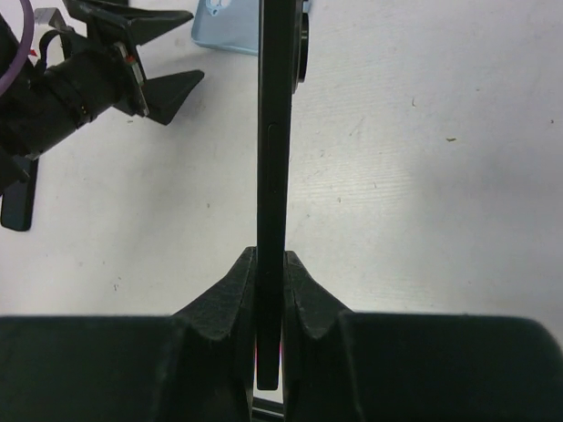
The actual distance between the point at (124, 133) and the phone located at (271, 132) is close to 0.479 m.
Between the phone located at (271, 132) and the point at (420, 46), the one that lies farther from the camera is the point at (420, 46).
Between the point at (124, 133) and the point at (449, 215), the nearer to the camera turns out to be the point at (449, 215).
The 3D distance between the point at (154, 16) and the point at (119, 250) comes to 0.310 m.
